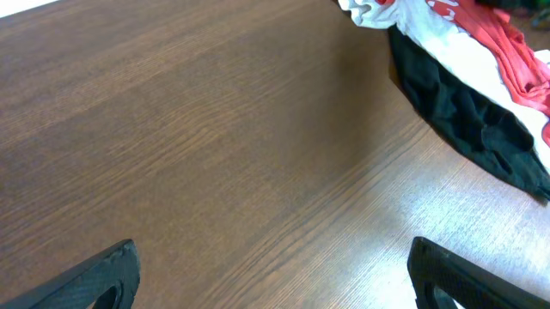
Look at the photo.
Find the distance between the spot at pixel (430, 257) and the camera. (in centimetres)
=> Close to 8.3 centimetres.
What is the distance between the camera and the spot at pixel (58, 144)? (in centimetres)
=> The depth is 28.7 centimetres.
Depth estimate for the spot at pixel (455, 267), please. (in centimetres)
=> The camera is 7.2 centimetres from the spot at pixel (455, 267).
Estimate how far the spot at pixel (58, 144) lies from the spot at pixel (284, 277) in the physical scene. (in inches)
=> Somewhere around 10.8 inches.
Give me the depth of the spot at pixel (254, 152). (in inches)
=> It's 13.3 inches away.
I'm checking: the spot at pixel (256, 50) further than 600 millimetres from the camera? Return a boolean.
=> False
